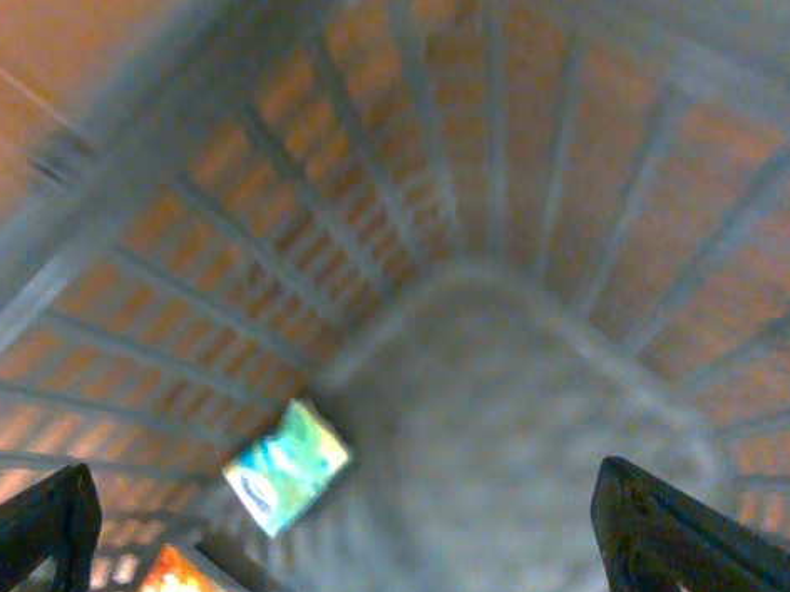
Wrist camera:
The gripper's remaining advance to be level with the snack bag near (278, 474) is 24.0 cm.
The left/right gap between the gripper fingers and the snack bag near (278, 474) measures 5.5 cm to the left.
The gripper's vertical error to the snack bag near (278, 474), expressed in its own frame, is 22.8 cm down.
